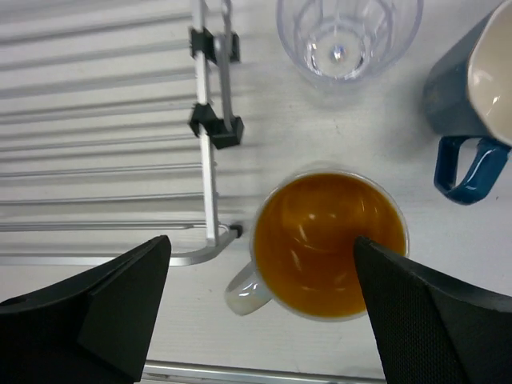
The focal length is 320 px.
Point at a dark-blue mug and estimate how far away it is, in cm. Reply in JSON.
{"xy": [466, 99], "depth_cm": 16.0}
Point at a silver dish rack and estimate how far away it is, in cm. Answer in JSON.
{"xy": [203, 118], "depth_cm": 21.1}
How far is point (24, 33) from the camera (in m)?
0.310
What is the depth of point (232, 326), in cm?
31.6
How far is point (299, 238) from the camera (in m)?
0.266
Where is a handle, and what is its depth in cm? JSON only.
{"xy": [490, 162], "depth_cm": 16.5}
